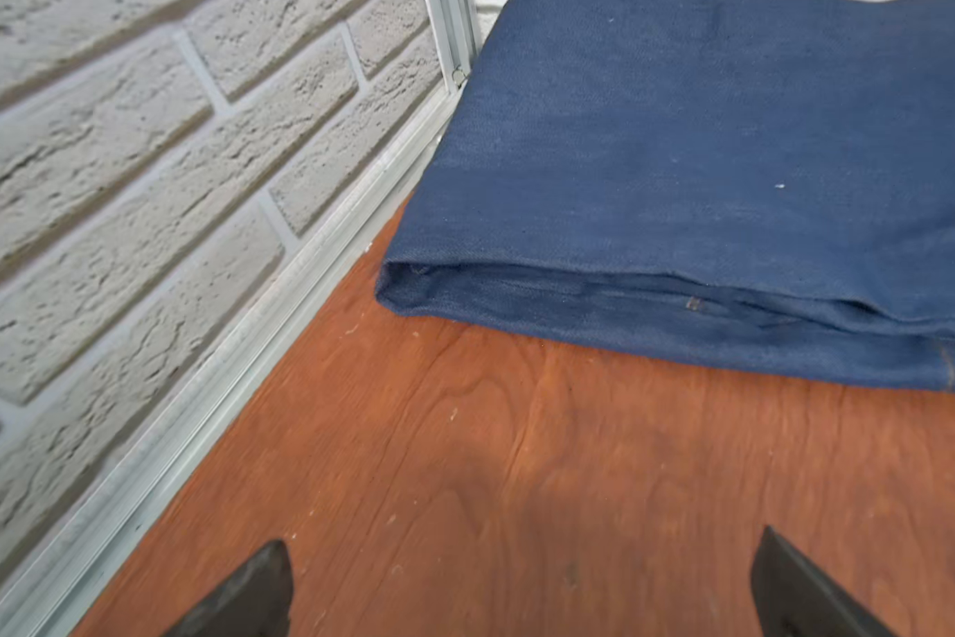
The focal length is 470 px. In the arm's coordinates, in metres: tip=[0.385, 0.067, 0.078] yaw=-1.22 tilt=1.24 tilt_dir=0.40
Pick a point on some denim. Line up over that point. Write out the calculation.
Denim: at (746, 177)
Where the gripper would land: (549, 631)
Gap right in the image ≈ 0.107 m
Gap up in the image ≈ 0.167 m
Image right, in the arm's axes = (cos(yaw), sin(yaw)) = (cos(-1.22), sin(-1.22)) = (0.344, -0.939)
Image up, in the arm's axes = (-sin(yaw), cos(yaw)) = (0.939, 0.344)
Move = gap right · image right + gap up · image up = 0.107 · (0.344, -0.939) + 0.167 · (0.939, 0.344) = (0.194, -0.043) m
Goal = tip + move = (0.385, 0.067) + (0.194, -0.043) = (0.579, 0.024) m
Distance to move = √(0.194² + (-0.043)²) = 0.199 m
Lined up to begin with (within 0.02 m)? 0.199 ≥ 0.02, so no
